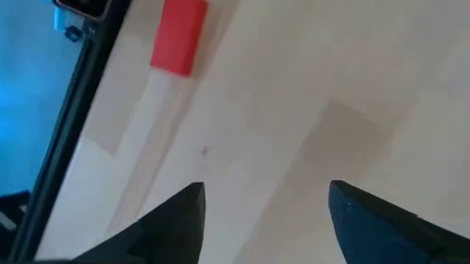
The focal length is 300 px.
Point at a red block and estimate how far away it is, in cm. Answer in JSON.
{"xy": [177, 32], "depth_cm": 23.8}
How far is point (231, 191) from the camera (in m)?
0.245
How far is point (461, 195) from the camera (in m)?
0.188
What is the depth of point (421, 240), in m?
0.063
